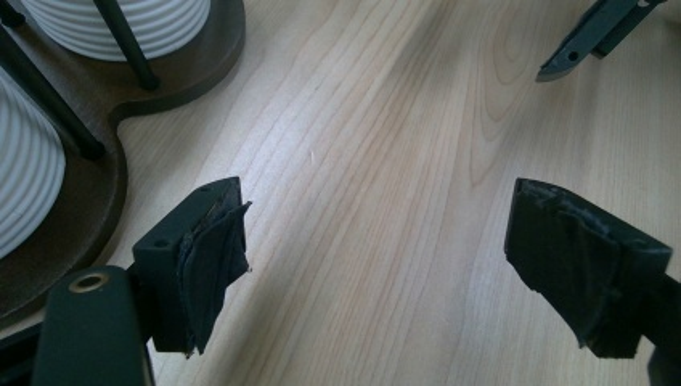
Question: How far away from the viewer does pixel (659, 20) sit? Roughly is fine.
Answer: 26 cm.

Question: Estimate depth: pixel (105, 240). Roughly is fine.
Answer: 13 cm.

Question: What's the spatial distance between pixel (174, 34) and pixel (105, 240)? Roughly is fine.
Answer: 9 cm.

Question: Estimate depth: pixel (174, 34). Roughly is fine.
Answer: 15 cm.

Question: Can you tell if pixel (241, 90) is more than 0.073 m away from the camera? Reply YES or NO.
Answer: YES.

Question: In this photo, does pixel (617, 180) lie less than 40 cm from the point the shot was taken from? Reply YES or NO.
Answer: YES.

